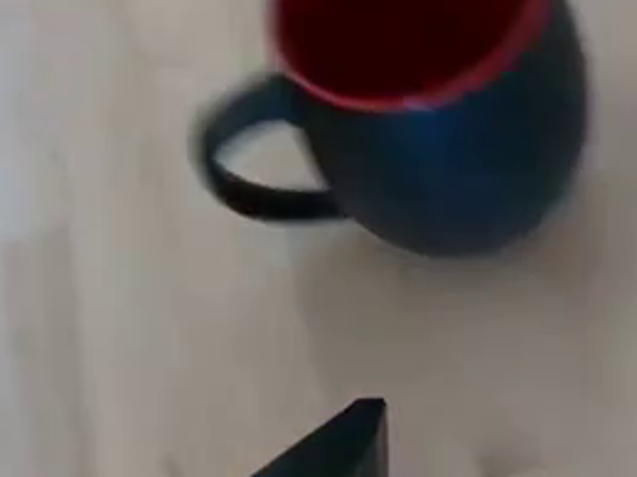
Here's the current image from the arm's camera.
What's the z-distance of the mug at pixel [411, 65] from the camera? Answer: 0.290 m
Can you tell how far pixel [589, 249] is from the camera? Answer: 0.298 m
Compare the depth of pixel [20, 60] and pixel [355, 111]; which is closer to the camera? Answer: pixel [355, 111]
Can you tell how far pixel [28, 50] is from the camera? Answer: 0.441 m
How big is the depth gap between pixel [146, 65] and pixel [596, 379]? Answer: 0.136 m
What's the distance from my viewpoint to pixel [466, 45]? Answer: 0.286 m
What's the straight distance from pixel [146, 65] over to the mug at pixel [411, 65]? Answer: 0.168 m
